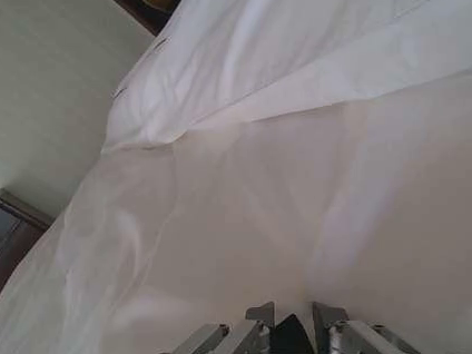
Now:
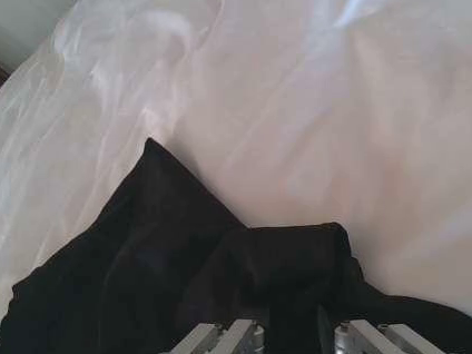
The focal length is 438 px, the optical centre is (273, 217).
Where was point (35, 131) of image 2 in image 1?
[12, 347]
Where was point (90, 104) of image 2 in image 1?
[56, 325]
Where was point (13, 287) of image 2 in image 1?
out of view
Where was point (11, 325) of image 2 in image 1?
out of view
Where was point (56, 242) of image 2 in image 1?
out of view
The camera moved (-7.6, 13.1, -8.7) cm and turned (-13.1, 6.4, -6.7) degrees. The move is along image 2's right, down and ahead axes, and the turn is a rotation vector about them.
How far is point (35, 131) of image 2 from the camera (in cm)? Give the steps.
Match in image 1: (12, 347)
Lens distortion: small
With the camera's turn undone = (12, 347) rotated by (13.1, -6.4, 6.7) degrees = (-57, 214)
Parallax in x = -57 - 35 = -92 px
Pixels from centre = -57 - 273 = -330 px
Depth = (focal length * move right - pixels from centre * move ahead) / parallax = (438 * (-7.6) - (-330) * (-8.7)) / (-92) = (-3328.8 - 2871) / (-92) = -6199.8 / (-92) = 67.4 cm
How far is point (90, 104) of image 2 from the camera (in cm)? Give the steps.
Match in image 1: (56, 325)
Lens distortion: small
With the camera's turn undone = (56, 325) rotated by (13.1, -6.4, 6.7) degrees = (-9, 197)
Parallax in x = -9 - 90 = -99 px
Pixels from centre = -9 - 273 = -282 px
Depth = (focal length * move right - pixels from centre * move ahead) / parallax = (438 * (-7.6) - (-282) * (-8.7)) / (-99) = (-3328.8 - 2453.4) / (-99) = -5782.2 / (-99) = 58.4 cm
